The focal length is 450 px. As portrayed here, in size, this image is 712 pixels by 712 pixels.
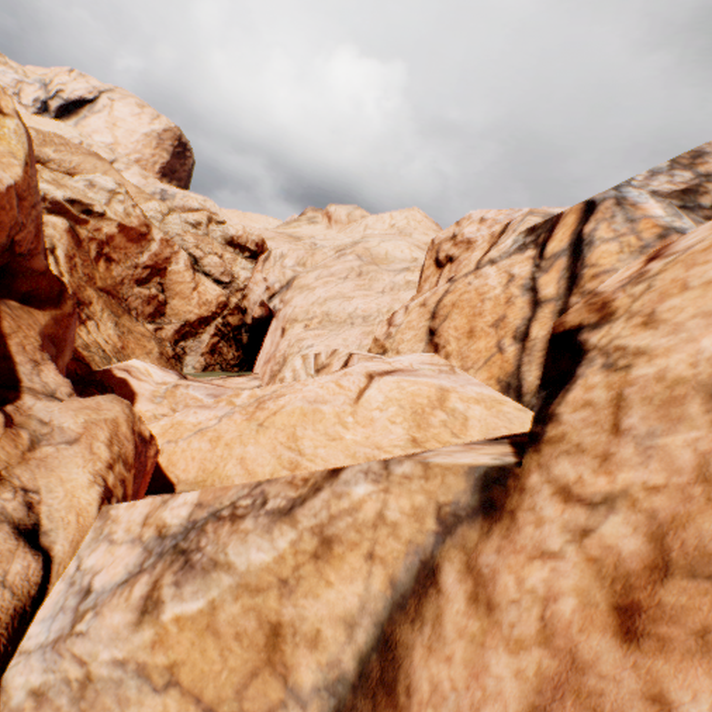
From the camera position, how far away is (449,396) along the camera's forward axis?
11.6 meters

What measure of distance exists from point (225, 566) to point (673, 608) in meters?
4.50

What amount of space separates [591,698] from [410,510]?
247cm

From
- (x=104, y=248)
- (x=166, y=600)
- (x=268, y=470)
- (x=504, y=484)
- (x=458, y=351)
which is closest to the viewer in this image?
(x=504, y=484)

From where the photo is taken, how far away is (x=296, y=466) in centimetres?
1080

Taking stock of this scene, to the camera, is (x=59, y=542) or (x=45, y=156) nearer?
(x=59, y=542)

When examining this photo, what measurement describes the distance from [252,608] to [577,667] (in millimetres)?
3558

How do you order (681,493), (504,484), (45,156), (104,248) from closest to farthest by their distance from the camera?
(681,493)
(504,484)
(104,248)
(45,156)

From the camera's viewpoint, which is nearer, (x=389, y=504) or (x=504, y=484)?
(x=504, y=484)

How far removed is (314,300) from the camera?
22155 millimetres

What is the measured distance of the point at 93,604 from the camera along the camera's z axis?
577 centimetres

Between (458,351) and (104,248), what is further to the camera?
(104,248)

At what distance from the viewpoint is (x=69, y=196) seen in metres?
22.1

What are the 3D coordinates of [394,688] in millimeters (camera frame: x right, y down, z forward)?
(366, 3104, 4182)

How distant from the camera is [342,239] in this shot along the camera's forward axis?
32.0 m

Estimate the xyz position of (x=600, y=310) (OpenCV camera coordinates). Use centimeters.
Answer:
(301, -56, 548)

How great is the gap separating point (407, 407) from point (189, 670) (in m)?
7.62

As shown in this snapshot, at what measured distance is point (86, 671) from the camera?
17.2 ft

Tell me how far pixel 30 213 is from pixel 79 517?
284 inches

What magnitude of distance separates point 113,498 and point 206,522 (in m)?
3.02

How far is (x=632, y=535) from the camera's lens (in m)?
3.06

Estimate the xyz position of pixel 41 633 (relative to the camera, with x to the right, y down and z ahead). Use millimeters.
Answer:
(-3972, 3519, 5781)

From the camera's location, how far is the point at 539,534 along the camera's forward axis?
3765 mm
